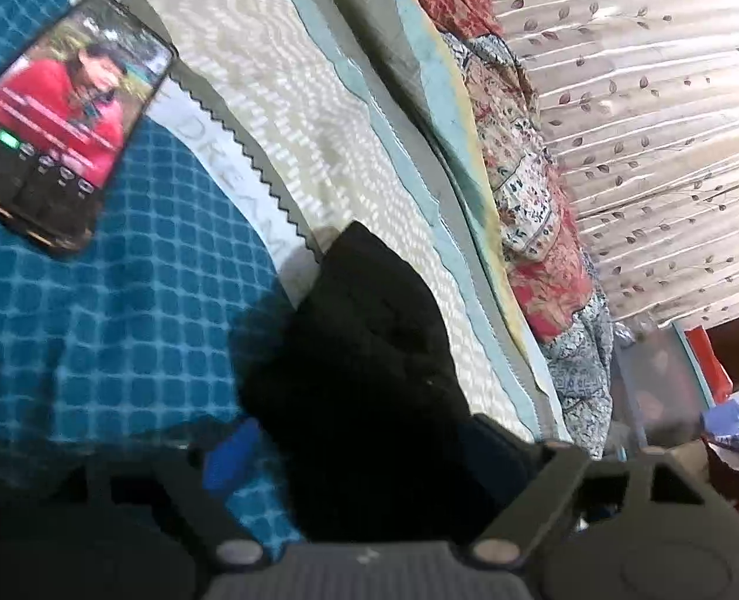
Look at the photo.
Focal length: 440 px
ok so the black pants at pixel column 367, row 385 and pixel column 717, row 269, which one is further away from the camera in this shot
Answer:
pixel column 717, row 269
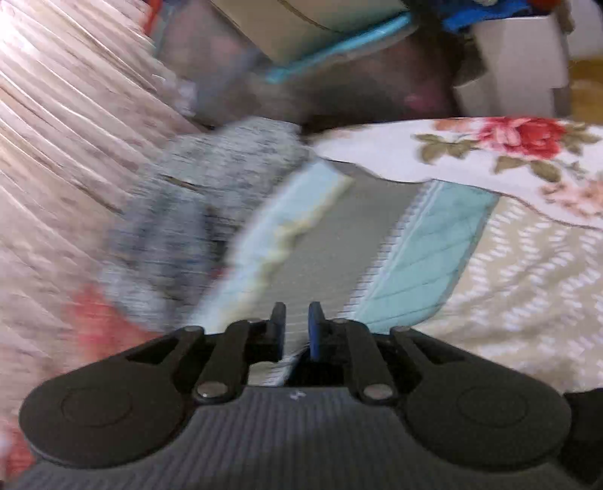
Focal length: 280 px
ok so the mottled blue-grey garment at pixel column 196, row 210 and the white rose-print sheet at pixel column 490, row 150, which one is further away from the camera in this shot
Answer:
mottled blue-grey garment
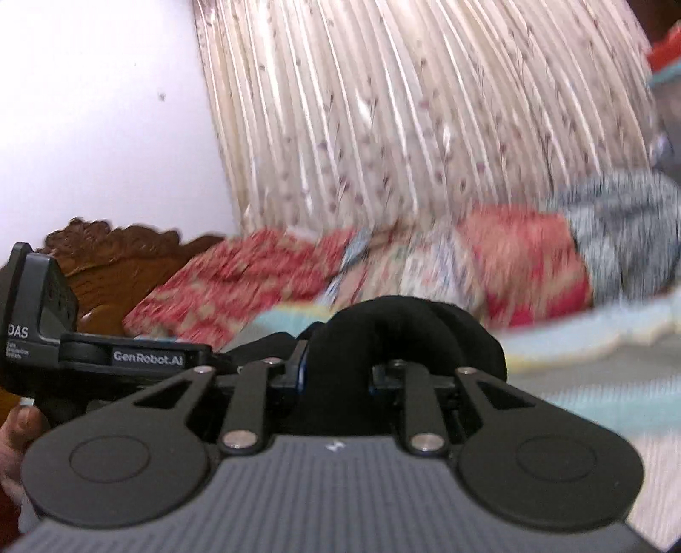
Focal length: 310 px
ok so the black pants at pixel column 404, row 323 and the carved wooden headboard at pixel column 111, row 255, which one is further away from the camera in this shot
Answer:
carved wooden headboard
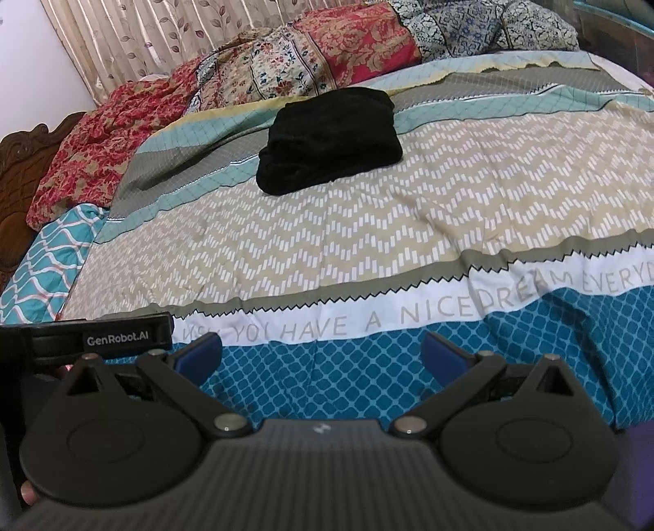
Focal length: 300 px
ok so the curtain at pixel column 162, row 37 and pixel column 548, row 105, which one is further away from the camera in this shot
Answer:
curtain at pixel column 162, row 37
